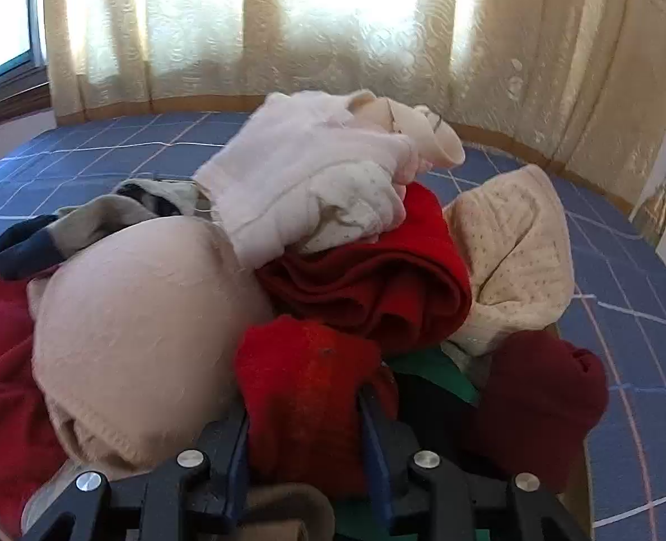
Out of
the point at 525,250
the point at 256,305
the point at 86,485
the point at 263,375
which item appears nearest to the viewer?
the point at 86,485

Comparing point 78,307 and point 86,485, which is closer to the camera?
point 86,485

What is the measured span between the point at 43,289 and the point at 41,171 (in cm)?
39.0

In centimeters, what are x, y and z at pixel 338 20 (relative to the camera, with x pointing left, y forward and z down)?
(-1.6, 39.5, -35.7)

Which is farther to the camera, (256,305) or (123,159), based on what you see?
(123,159)

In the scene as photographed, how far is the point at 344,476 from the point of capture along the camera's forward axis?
3.75 inches

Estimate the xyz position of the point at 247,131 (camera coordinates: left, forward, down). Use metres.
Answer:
(0.035, 0.137, -0.061)

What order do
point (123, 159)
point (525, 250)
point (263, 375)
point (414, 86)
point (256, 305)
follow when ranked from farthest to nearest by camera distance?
point (414, 86) → point (123, 159) → point (525, 250) → point (256, 305) → point (263, 375)

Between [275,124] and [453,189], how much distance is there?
0.28 meters

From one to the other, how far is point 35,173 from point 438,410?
551 millimetres

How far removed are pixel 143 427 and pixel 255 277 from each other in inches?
2.69

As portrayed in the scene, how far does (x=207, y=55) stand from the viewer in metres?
0.44

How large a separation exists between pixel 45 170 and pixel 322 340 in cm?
49.6

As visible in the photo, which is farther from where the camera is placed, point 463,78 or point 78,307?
point 463,78

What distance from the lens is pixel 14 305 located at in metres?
0.11

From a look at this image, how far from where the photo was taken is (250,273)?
126mm

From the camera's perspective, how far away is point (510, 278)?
0.15 metres

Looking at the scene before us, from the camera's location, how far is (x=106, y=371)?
0.306ft

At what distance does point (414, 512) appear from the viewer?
0.198ft

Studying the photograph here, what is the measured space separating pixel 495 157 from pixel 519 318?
0.43 m

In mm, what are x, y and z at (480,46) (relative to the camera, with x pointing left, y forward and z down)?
(-211, 377, -319)

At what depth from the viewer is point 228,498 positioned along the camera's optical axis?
0.06 metres

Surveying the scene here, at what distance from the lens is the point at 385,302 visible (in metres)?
0.12
